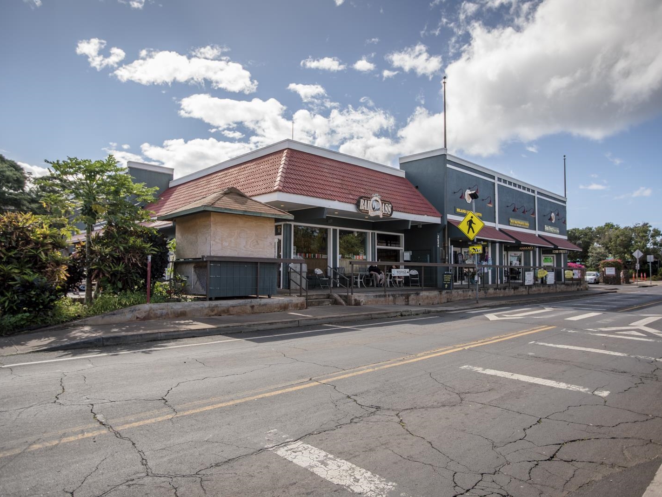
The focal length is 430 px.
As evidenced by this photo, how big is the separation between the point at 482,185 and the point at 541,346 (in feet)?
71.2

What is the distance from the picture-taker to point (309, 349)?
8371 mm

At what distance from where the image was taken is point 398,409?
490 centimetres

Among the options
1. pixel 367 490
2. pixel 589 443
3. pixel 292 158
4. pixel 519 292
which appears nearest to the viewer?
pixel 367 490

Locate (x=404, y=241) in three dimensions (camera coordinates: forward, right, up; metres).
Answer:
(25.87, 4.47, 0.40)

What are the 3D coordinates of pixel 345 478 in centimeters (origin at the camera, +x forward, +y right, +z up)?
(331, 11, -178)

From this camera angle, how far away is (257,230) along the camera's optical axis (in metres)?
14.6

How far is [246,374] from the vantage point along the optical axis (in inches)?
249

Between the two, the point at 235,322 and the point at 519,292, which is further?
the point at 519,292

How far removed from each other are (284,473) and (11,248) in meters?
10.4

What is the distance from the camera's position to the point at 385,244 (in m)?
24.9

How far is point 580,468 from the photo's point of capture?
11.8 ft

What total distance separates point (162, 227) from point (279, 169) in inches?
335

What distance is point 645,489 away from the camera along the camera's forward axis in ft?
10.9

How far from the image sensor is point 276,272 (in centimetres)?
1478

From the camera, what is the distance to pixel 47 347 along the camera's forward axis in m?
8.08

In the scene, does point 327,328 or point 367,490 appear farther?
point 327,328

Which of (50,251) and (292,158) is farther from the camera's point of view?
(292,158)

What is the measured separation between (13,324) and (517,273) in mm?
26229

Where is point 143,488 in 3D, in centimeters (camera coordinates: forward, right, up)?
(312, -138, -176)

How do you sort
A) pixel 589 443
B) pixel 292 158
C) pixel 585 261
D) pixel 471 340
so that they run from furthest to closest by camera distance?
1. pixel 585 261
2. pixel 292 158
3. pixel 471 340
4. pixel 589 443

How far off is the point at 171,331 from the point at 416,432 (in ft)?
23.2

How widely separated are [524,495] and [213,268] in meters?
11.2
